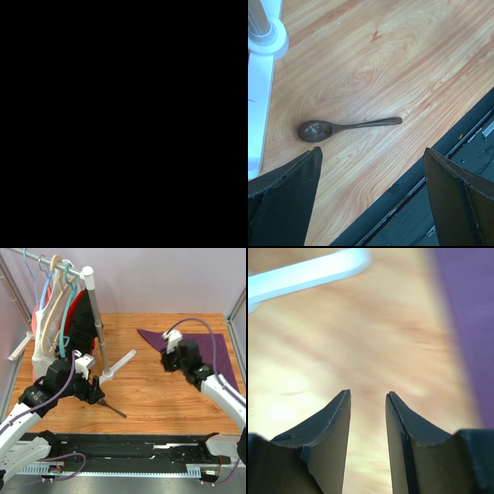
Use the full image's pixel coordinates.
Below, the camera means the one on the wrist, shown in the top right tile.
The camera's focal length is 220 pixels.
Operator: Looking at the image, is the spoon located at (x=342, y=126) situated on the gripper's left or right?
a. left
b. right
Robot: a
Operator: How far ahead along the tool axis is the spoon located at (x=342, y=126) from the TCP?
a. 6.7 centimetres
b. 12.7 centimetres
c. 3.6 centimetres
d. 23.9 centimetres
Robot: b
